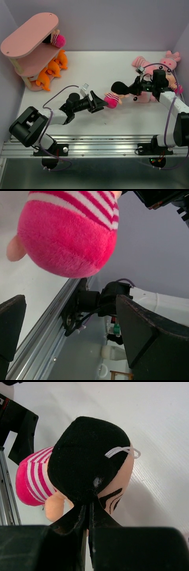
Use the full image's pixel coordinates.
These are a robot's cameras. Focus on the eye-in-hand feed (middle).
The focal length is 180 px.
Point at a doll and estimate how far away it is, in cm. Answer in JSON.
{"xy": [67, 225], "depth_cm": 12.5}
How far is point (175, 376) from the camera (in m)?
0.066
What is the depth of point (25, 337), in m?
0.301
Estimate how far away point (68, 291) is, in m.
0.474
